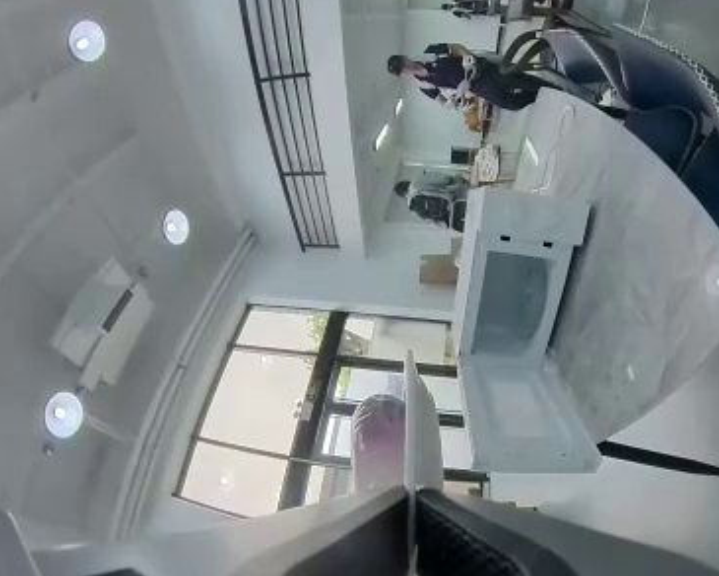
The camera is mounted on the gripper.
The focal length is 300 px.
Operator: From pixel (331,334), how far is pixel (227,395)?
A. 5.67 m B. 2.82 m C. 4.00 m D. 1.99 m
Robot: D.
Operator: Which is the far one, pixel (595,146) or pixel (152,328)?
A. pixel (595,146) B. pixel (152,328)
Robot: B.
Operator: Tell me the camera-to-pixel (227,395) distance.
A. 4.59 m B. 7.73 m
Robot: A.
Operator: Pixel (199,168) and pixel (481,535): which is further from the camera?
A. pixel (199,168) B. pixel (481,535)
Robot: A.
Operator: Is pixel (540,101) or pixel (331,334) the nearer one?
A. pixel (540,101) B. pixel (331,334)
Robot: A.
